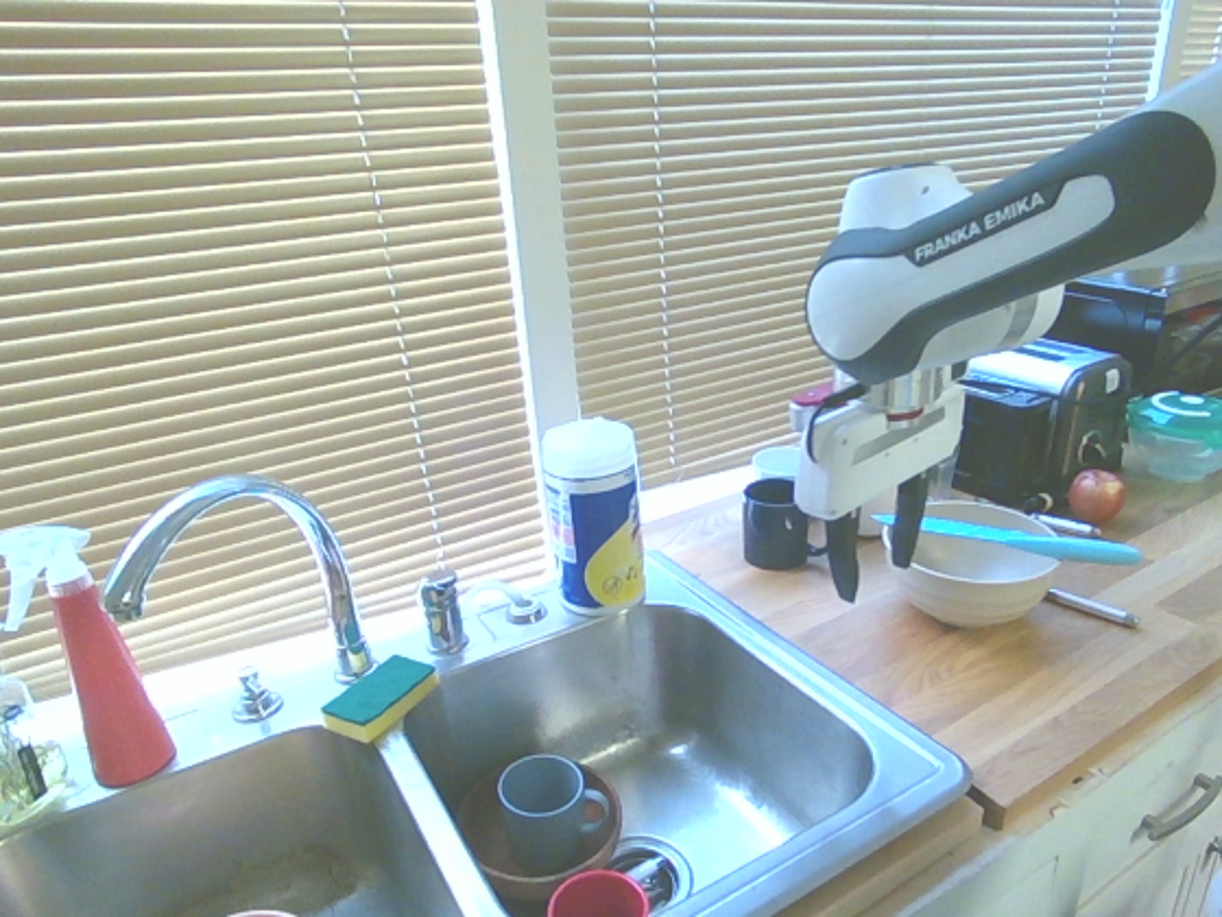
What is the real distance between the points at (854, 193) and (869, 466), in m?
0.212
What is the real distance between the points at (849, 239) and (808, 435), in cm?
16.2
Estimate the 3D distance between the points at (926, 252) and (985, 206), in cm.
4.2
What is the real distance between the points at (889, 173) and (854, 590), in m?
0.339
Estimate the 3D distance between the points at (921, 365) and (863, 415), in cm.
11.0
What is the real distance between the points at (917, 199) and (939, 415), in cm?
21.3
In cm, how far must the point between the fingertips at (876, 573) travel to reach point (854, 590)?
5.1
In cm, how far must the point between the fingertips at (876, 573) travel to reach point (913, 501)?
7.3
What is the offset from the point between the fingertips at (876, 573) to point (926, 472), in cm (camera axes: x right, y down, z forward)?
4.4, -9.1, -0.5
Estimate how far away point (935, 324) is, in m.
0.514
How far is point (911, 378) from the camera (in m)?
0.675
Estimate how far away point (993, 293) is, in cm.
47.3
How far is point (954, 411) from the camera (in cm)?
77.2
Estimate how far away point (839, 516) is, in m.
0.717
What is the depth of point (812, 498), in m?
0.683
